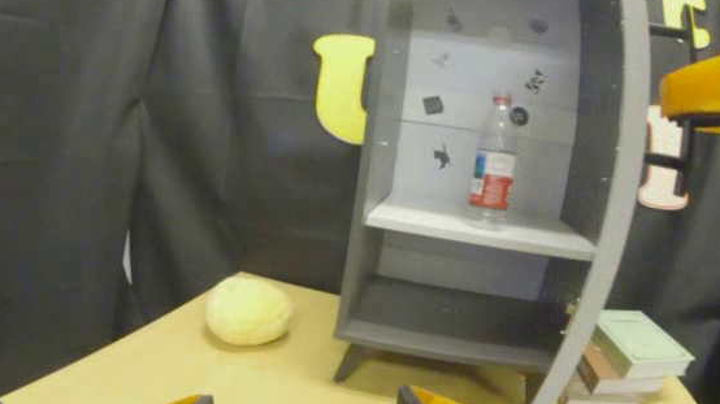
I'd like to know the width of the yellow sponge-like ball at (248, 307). It measures about 16.7 cm.
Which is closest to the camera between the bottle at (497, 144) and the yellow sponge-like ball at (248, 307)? I'd say the bottle.
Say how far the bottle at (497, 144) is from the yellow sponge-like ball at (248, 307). Just about 55.7 cm.
